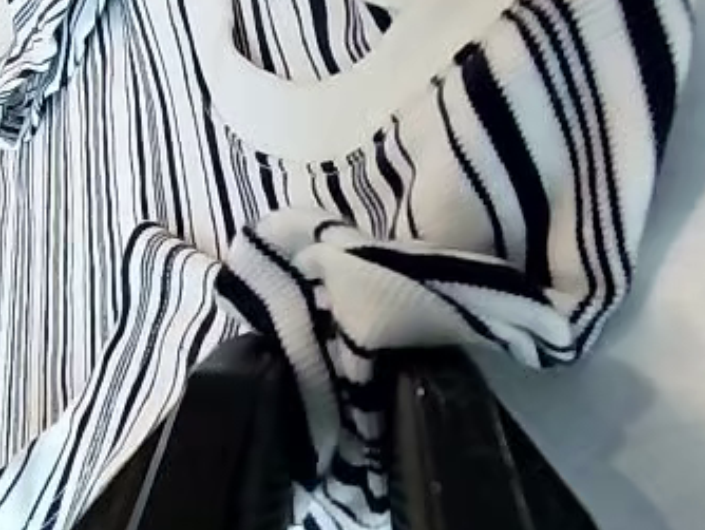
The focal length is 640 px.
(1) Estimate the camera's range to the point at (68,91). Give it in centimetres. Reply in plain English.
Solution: In camera coordinates, the point at (68,91) has a depth of 28.2 cm.
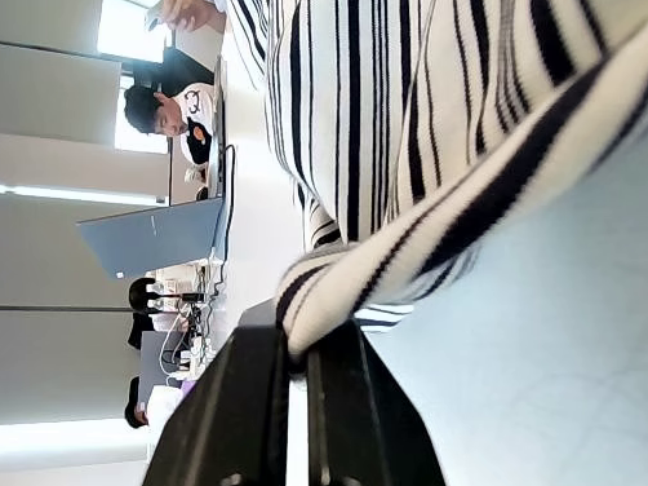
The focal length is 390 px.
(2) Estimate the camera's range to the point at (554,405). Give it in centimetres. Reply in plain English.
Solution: In camera coordinates, the point at (554,405) has a depth of 8.2 cm.
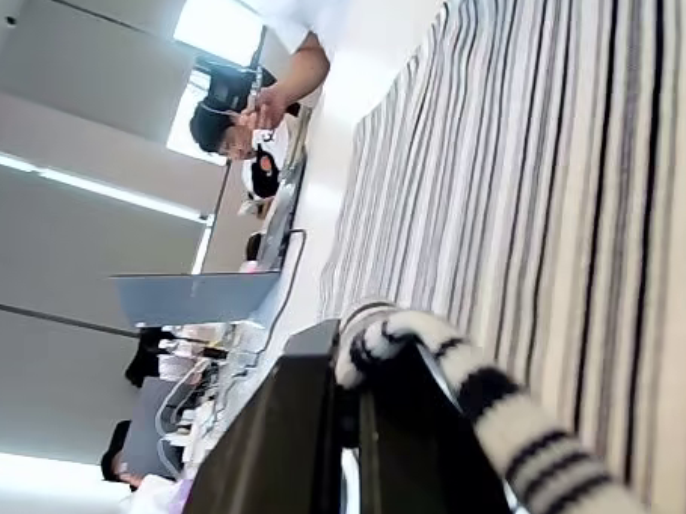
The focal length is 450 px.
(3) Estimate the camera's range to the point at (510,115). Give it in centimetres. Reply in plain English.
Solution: In camera coordinates, the point at (510,115) has a depth of 21.8 cm.
